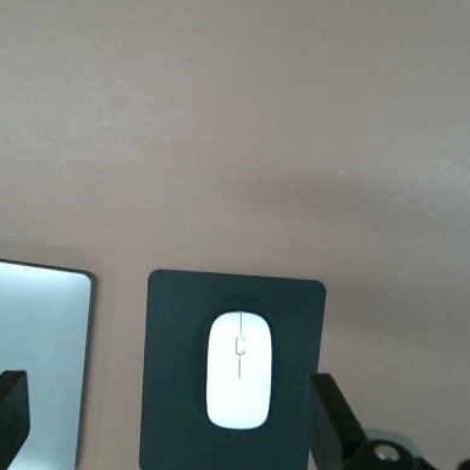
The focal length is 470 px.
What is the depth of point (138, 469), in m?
0.47
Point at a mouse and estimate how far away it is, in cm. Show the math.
Location: (239, 335)
Edge pixels: (239, 310), (239, 429)
Size in pixels = 429 - 310 = 119 px
Real size ≈ 11.1 cm
Depth = focal length × real size / size in pixels = 470 × 11.1 / 119 = 43.8 cm
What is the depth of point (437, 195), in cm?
42.1
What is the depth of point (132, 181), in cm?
43.0
